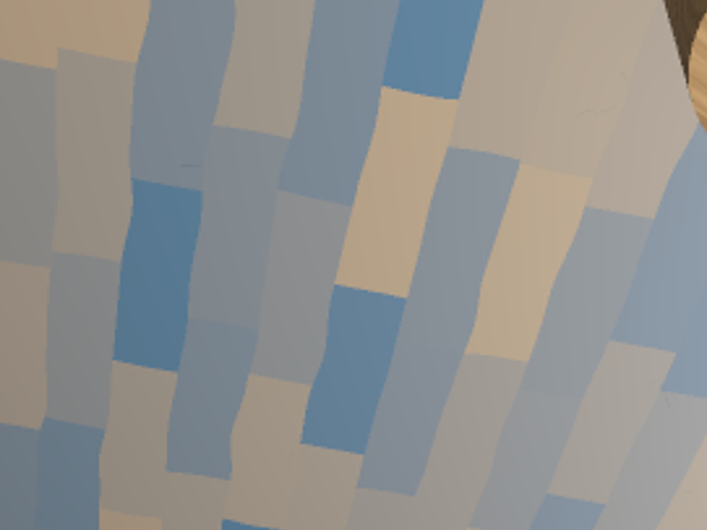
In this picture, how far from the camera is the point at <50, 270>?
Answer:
15.1 in
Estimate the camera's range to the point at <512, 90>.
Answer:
13.2 in
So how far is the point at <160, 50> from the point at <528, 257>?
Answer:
4.7 in
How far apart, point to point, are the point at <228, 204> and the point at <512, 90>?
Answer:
3.4 in
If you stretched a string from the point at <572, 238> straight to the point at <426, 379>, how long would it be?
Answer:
2.7 in
